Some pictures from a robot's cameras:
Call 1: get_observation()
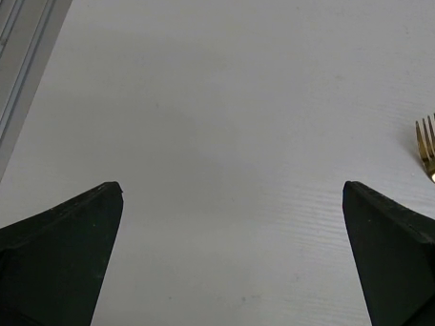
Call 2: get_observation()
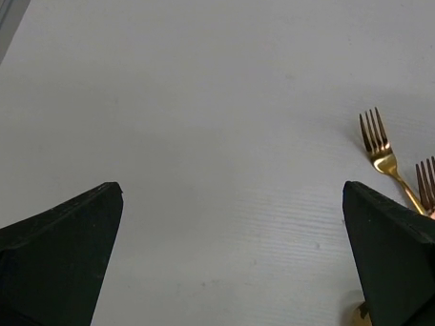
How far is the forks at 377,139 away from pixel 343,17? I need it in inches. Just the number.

5.6

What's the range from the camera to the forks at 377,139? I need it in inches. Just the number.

12.4

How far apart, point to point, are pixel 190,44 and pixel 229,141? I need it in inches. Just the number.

4.1

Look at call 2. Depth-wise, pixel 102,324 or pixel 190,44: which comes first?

pixel 102,324

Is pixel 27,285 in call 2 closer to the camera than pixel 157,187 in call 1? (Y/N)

Y

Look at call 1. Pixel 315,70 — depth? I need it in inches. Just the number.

12.3

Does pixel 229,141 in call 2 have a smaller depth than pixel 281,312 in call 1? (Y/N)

N

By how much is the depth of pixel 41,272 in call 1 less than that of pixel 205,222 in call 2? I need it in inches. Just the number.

7.5

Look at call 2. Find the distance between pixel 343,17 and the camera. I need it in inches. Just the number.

14.6

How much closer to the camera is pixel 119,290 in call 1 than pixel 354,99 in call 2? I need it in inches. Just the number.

2.5

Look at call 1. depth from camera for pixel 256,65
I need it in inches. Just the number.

12.5

